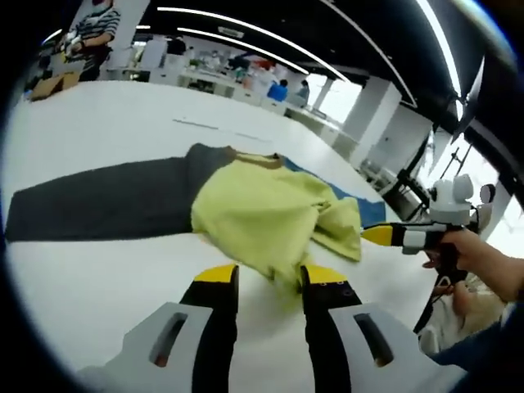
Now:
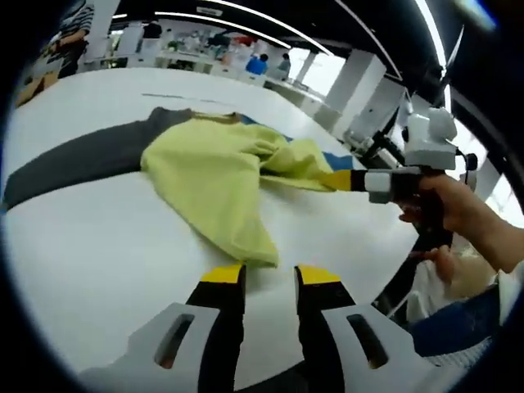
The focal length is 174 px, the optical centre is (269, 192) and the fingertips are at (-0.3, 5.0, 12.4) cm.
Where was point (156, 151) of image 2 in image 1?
[208, 203]
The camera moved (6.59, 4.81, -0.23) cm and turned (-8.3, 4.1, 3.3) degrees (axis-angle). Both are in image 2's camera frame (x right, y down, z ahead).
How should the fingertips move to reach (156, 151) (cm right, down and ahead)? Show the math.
Same point in image 1: (208, 203)
Lens distortion: too large to triangulate
Estimated depth ≈ 18.6 cm
Right of the camera ≈ -14.5 cm
Down from the camera ≈ -5.4 cm
From the fingertips = (right, down, depth) - fingertips = (-14.5, -5.4, 18.6) - (-0.3, 5.0, 12.4) = (-14.2, -10.4, 6.2) cm
If I closed now, would that point be between the fingertips? no
